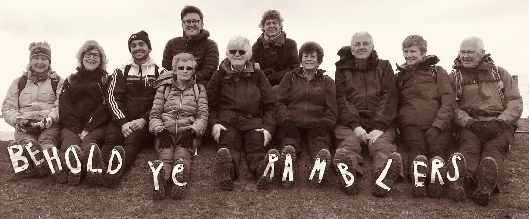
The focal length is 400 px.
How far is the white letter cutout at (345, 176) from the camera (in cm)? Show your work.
Edge pixels: (340, 163), (350, 186)
Real size ≈ 23.8 cm
Apparent size = √((350 - 340)² + (186 - 163)²) = 25 px
Distance = focal length × real size / apparent size = 400 × 23.8 / 25 = 380.8 cm
